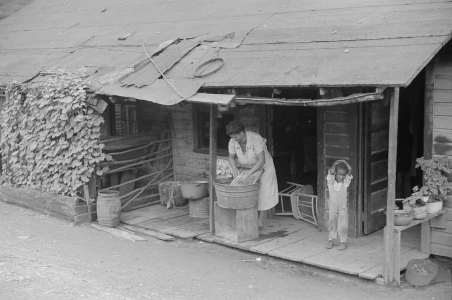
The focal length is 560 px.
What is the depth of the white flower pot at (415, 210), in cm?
727.3
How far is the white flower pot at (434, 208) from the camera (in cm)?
743.0
